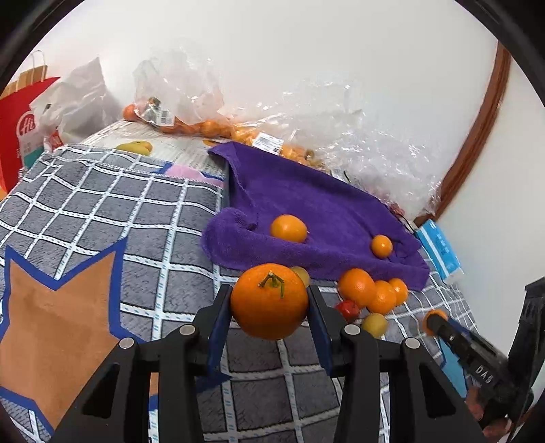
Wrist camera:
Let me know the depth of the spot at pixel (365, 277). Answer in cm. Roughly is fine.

18 centimetres.

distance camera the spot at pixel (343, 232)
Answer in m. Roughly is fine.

0.29 metres.

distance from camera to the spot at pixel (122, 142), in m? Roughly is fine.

0.23 metres.

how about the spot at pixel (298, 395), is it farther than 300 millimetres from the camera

No.

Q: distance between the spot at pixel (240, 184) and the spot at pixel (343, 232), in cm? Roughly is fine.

16 centimetres.

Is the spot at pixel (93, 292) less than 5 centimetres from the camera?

No.

